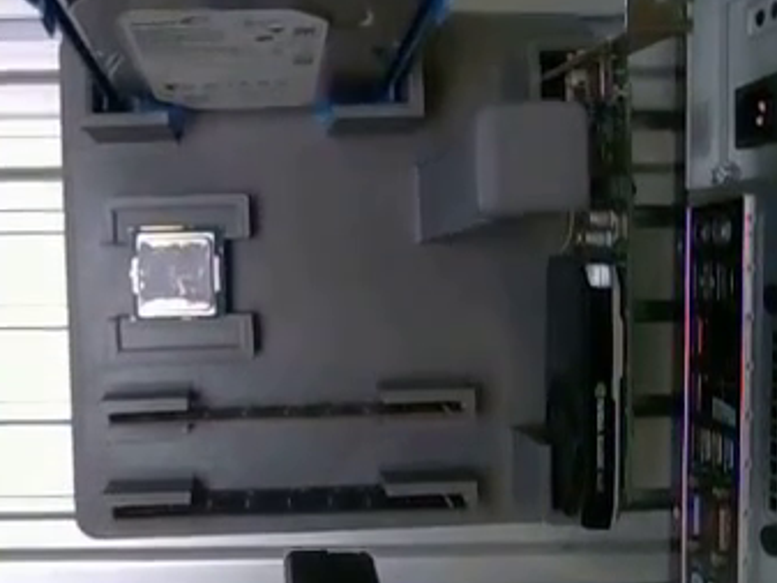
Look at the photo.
<question>How much jaw opening does the processor chip at (176,261) require, in meters? A rough figure will do. Format: JSON</question>
<answer>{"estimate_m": 0.04}</answer>
<question>Along the viewing direction, how far away is the processor chip at (176,261), in meters? A rough figure will do. Format: JSON</question>
<answer>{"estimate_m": 0.36}</answer>
